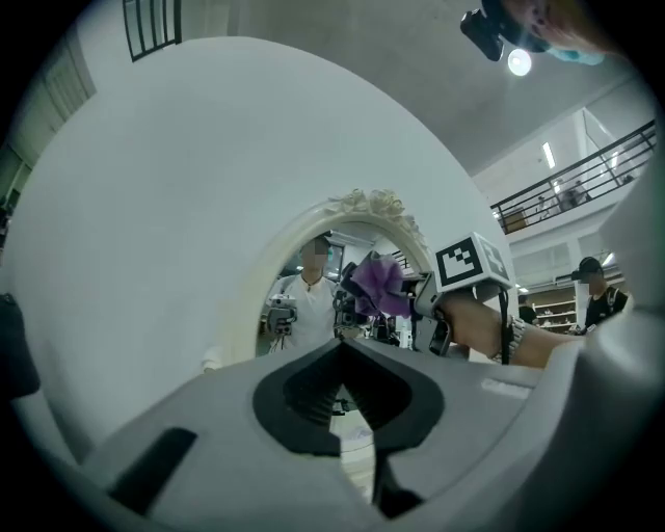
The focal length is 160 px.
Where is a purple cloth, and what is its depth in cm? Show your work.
Pixel: (379, 275)
Edges: (375, 254), (383, 312)
Size in pixels = √((383 − 375)² + (312 − 254)²) = 59 px
Real size ≈ 11.3 cm
Depth = focal length × real size / size in pixels = 160 × 11.3 / 59 = 30.6 cm
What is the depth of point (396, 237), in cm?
41.2
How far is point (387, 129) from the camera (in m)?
0.555
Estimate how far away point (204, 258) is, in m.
0.225
